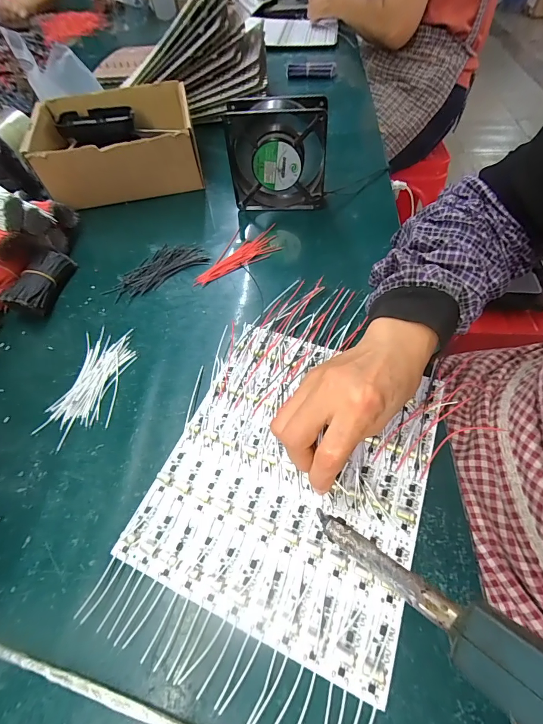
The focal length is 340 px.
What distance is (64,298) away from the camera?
1.350 feet

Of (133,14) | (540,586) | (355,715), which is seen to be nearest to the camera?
(355,715)

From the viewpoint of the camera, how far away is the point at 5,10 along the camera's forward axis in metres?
1.39

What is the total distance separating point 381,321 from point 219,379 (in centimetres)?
15.4

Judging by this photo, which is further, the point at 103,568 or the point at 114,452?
the point at 114,452

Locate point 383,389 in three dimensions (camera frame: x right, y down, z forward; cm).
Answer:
(7.4, 1.8, 22.4)

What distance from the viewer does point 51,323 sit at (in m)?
0.39

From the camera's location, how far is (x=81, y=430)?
307mm

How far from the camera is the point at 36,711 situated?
20.1 cm

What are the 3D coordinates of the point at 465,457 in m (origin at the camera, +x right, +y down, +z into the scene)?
(0.185, 0.091, 0.325)

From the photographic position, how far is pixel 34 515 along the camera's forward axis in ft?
0.88

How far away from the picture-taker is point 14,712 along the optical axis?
0.660 feet

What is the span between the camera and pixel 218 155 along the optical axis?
67.8 centimetres

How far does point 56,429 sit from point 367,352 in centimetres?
28.0

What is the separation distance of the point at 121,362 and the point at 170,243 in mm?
187

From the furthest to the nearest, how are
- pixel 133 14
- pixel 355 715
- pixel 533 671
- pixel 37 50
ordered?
pixel 133 14 > pixel 37 50 > pixel 355 715 > pixel 533 671

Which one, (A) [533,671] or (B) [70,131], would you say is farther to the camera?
(B) [70,131]

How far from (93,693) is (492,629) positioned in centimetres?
22.2

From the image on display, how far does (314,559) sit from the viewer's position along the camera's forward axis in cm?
23.6

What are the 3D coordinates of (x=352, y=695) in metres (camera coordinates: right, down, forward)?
(0.047, 0.192, 0.196)

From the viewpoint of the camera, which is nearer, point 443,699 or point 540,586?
point 443,699

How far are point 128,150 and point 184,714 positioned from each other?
0.57m

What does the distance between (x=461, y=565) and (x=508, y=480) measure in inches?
4.35
